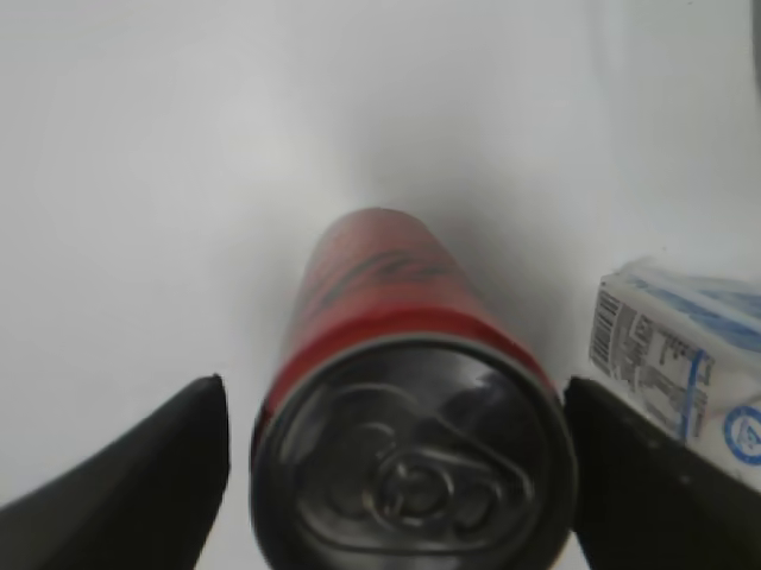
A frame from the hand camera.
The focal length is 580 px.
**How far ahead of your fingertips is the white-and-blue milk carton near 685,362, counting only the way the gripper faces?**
Approximately 5.4 centimetres.

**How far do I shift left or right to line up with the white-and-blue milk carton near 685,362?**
8.7 centimetres right.

